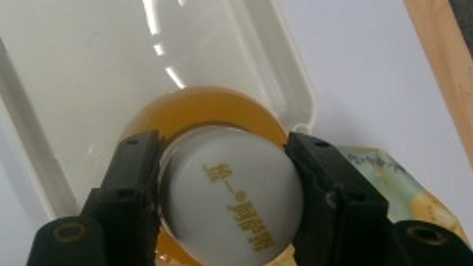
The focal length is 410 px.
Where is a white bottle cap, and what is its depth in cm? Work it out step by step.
Pixel: (230, 190)
Opposite edges: (160, 198), (301, 198)
Size in the image = 301 - 160 = 141 px
Actual size: about 3.0 cm
Distance from the camera = focal length * actual size / size in the image = 410 * 3.0 / 141 = 8.7 cm
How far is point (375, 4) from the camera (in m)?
0.367
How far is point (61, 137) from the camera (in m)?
0.295
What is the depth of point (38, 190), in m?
0.257
